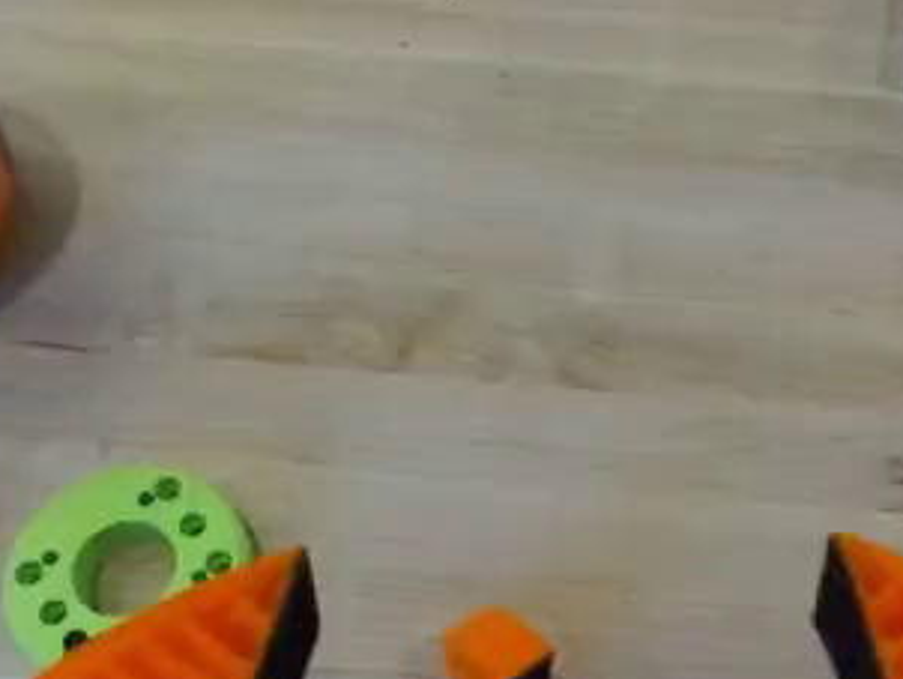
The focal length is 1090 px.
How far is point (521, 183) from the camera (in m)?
0.513
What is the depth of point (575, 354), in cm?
47.4
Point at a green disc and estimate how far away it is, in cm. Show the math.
Location: (133, 507)
Opposite edges: (3, 603), (216, 493)
Span in pixels = √((216 - 3)² + (603 - 493)²) = 240 px
Real span ≈ 8.4 cm
Depth = focal length · real span / span in pixels = 1090 · 8.4 / 240 = 38.1 cm
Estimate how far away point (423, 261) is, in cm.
49.3
